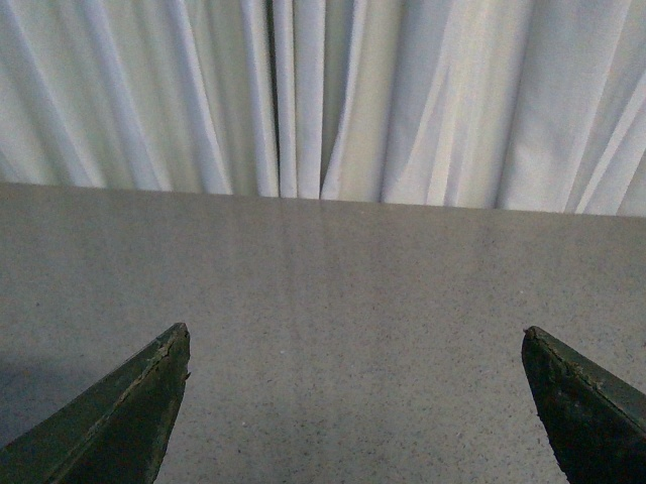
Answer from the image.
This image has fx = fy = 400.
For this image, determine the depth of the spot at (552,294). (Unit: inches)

17.7 in

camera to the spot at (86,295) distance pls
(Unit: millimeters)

470 mm

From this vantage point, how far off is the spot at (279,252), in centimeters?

54.0 cm

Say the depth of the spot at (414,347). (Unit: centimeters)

38.7 cm

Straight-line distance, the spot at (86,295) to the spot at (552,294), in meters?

0.538 m

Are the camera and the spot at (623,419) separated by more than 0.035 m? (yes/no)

Yes

